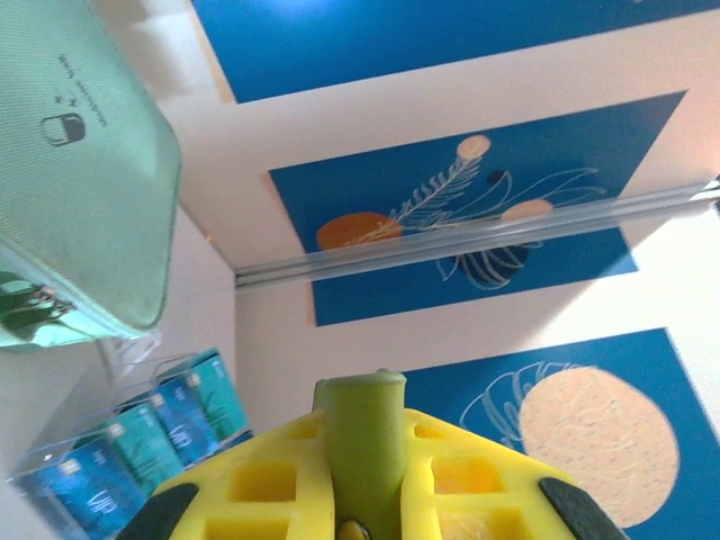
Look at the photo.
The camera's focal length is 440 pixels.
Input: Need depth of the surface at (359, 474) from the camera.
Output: 6.4 centimetres.
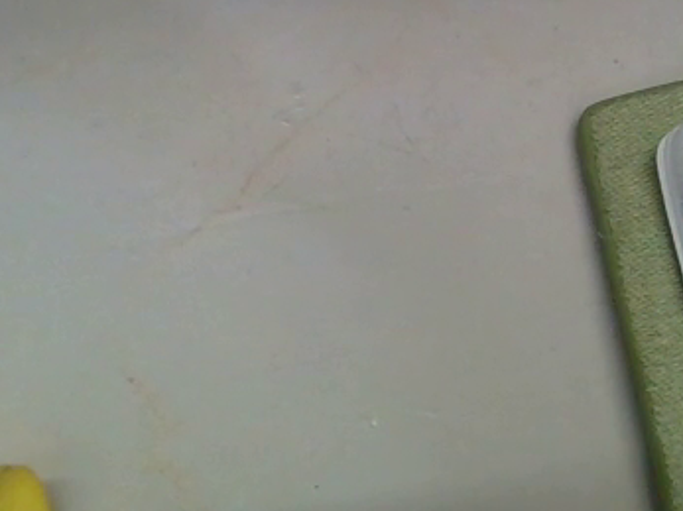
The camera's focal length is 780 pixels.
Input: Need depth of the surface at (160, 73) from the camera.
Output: 9.9 centimetres.
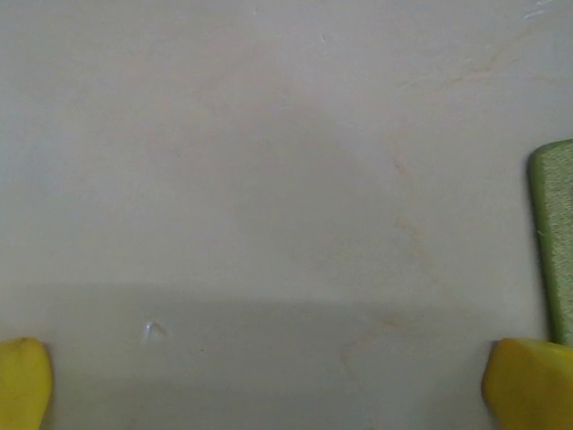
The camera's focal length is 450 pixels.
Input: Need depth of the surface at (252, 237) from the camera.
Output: 9.1 centimetres.
